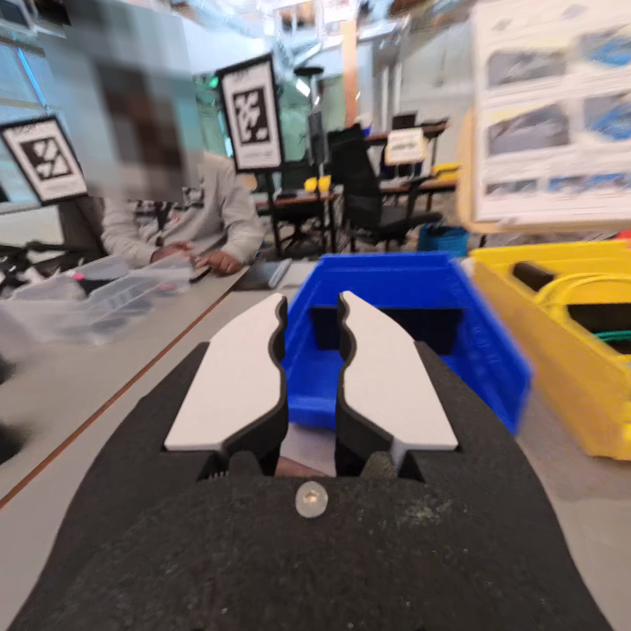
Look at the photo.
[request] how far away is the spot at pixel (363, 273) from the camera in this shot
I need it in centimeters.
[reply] About 45.9cm
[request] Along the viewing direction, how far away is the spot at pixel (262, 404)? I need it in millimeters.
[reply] About 71mm
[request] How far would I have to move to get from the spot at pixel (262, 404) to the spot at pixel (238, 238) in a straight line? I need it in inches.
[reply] About 37.4in
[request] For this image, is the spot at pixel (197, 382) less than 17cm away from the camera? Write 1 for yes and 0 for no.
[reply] 1
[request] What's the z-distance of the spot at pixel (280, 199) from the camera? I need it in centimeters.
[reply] About 228.4cm
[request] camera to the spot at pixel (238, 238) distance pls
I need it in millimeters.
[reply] About 937mm
